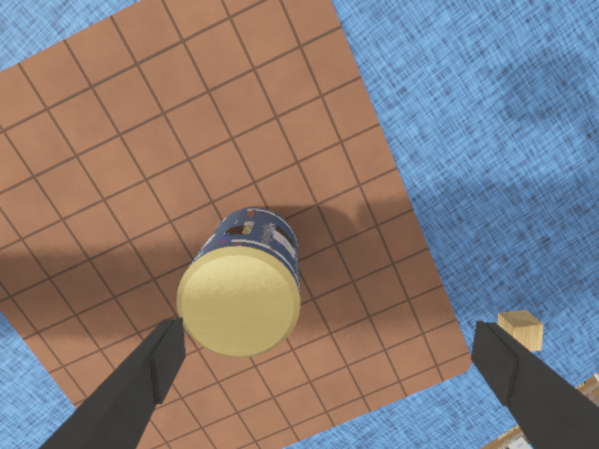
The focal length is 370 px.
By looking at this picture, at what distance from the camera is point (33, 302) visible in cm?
33.5

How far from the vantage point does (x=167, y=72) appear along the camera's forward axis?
28.5 centimetres

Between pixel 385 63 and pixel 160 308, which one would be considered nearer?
pixel 385 63

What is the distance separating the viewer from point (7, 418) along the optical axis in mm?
370

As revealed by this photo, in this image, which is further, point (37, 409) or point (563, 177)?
point (37, 409)

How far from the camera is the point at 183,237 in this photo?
1.055 ft

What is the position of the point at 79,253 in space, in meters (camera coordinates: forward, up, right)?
(0.324, -0.025, -0.190)

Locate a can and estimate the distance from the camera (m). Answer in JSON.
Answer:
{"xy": [243, 285], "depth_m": 0.216}

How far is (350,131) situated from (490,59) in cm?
12.6

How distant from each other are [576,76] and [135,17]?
353 mm

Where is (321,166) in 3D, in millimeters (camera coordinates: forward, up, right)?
(308, 49, 19)

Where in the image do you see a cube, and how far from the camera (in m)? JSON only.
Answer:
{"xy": [522, 328], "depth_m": 0.325}

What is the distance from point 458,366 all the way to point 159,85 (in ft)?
1.230

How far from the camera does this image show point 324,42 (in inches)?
11.09

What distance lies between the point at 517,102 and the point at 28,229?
1.392 ft

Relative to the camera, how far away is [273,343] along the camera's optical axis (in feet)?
0.743

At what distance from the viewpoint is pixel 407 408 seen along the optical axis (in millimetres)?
379

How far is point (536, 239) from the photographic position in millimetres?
332
